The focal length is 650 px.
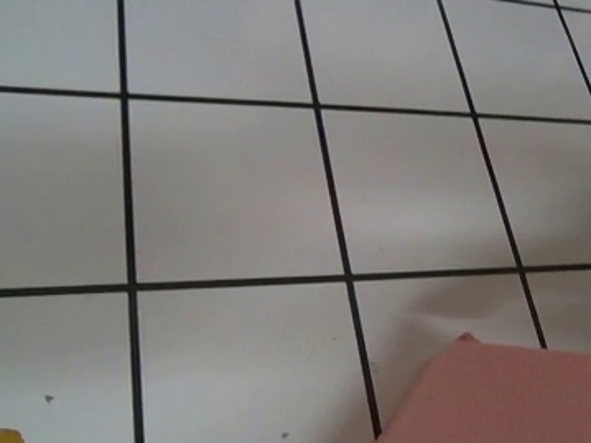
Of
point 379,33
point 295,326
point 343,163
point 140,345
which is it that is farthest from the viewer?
point 379,33

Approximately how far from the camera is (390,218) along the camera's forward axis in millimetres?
335

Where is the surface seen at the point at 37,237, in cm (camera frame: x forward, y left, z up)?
(28.3, 10.9, -0.7)

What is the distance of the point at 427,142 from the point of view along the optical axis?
36.5 cm

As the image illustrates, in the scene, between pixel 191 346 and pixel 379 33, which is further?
pixel 379 33

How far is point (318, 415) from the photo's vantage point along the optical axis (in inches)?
10.99

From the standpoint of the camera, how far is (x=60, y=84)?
1.048 ft

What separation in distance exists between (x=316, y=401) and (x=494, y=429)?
8.6 centimetres

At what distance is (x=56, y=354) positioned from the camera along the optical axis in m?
0.26

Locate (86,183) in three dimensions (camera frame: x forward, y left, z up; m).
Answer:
(0.300, 0.093, 0.017)

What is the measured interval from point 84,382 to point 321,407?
0.10 metres

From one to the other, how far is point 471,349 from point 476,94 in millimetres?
190

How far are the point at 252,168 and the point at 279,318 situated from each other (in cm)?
7.8

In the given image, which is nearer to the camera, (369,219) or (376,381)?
(376,381)

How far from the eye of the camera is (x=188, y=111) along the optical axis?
1.090 feet

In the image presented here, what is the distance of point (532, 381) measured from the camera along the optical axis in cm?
22.8

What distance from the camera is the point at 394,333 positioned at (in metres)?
0.31

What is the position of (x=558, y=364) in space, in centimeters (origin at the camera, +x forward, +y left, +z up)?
(22.7, -9.5, -5.2)

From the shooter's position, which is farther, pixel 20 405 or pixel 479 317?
pixel 479 317

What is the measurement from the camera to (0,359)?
0.26 m

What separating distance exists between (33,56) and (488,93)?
0.26 m

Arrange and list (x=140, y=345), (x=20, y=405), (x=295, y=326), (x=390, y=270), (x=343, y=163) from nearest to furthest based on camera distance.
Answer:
(x=20, y=405) → (x=140, y=345) → (x=295, y=326) → (x=390, y=270) → (x=343, y=163)

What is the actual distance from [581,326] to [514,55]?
0.610 ft
